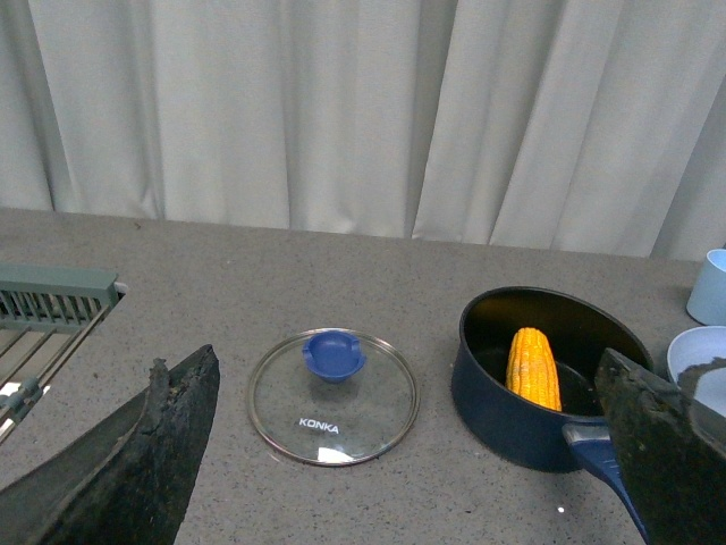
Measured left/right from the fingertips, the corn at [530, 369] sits 147 millimetres to the right.
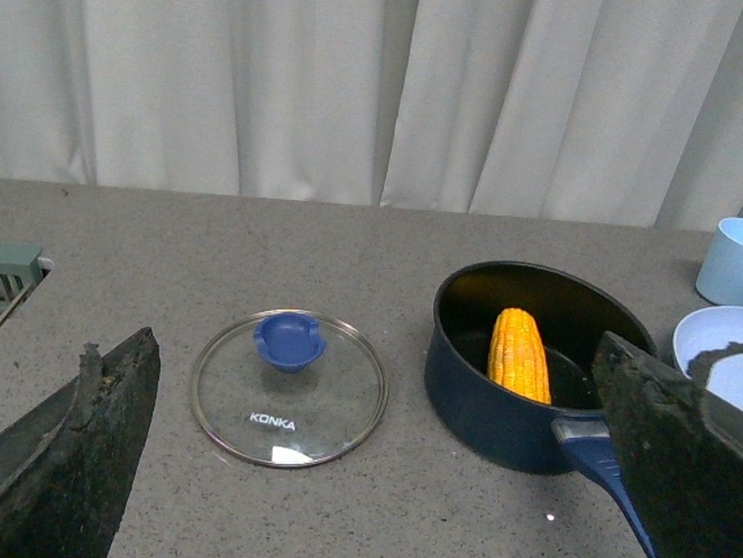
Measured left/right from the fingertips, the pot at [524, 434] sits 131 millimetres to the right.
